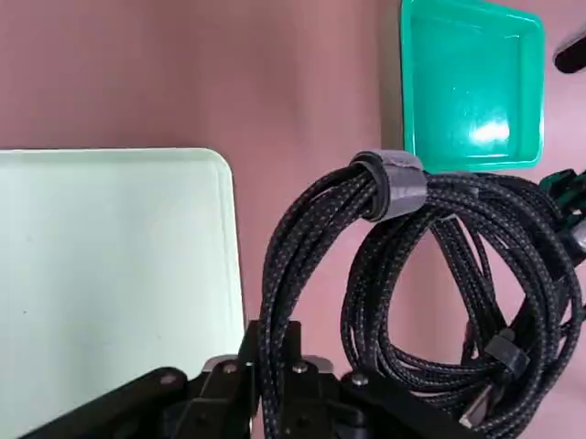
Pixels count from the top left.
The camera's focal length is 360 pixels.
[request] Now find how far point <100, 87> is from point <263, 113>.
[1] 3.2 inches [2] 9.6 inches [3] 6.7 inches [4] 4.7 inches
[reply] 3
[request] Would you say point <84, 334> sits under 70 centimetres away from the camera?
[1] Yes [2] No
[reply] 1
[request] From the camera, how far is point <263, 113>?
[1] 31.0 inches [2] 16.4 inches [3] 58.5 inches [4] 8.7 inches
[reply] 2
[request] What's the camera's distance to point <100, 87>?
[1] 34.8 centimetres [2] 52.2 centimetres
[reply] 1
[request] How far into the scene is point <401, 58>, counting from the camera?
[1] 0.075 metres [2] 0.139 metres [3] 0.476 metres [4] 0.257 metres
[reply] 3
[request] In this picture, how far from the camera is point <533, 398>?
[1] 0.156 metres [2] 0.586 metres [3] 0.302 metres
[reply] 1
